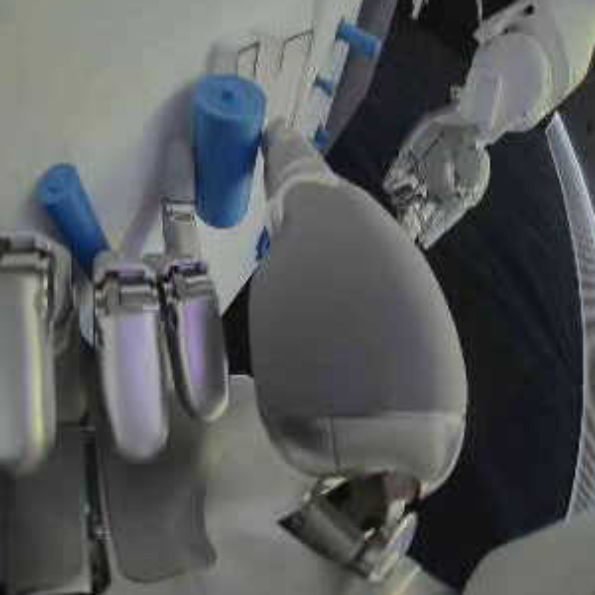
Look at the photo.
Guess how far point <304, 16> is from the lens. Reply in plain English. I'd estimate 14.9 centimetres.
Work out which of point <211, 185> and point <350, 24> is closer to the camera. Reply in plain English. Point <211, 185>.
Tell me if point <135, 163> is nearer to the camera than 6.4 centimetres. no
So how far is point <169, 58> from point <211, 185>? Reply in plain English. It's about 4.9 centimetres.
